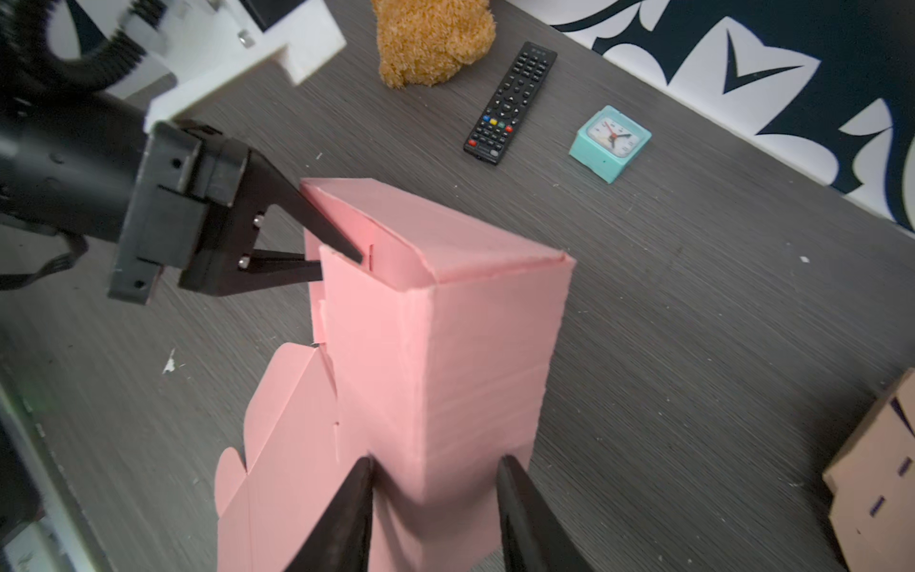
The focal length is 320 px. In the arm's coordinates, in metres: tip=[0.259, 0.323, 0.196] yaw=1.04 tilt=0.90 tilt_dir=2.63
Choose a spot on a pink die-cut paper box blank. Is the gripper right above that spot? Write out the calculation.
Pink die-cut paper box blank: at (436, 322)
Spot straight below the gripper: (433, 472)
Offset right in the picture ≈ 0.001 m
Offset up in the picture ≈ 0.027 m
Picture right, in the arm's axes = (cos(yaw), sin(yaw)) = (cos(1.04), sin(1.04)) = (0.506, 0.862)
Picture up, in the arm's axes = (-sin(yaw), cos(yaw)) = (-0.862, 0.506)
Move = offset right * picture right + offset up * picture up = 0.001 * (0.506, 0.862) + 0.027 * (-0.862, 0.506) = (-0.023, 0.015) m
New position = tip + move = (0.259, 0.323) + (-0.023, 0.015) = (0.236, 0.338) m
Distance to move = sqrt((-0.023)^2 + 0.015^2) = 0.027 m
Lined up (within 0.02 m)? 0.027 >= 0.02, so no
